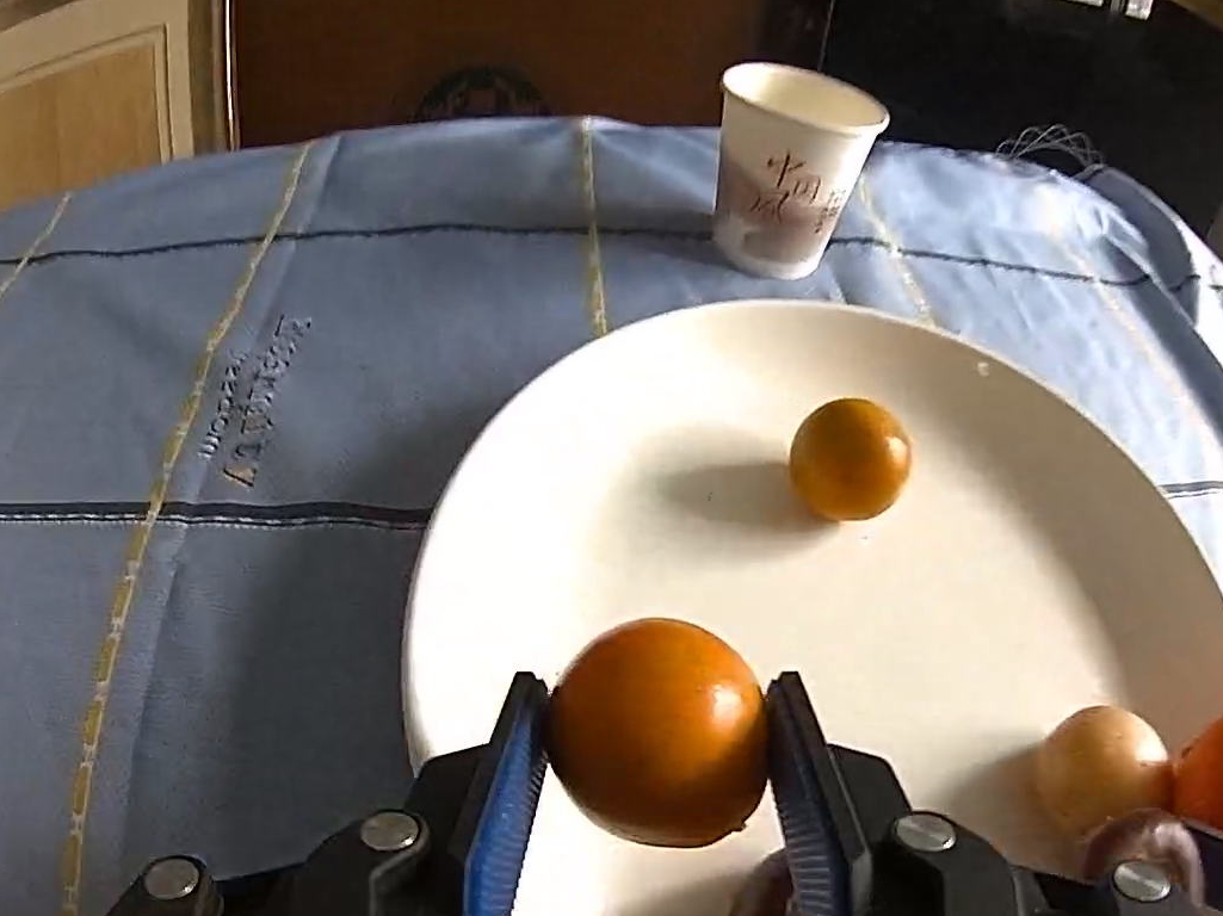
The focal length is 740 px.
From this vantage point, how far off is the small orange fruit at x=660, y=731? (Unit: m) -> 0.103 m.
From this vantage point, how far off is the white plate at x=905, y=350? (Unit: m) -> 0.254 m.
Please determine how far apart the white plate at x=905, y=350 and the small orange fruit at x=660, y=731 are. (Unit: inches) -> 7.8 in.
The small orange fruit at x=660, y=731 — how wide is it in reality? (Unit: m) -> 0.034 m.
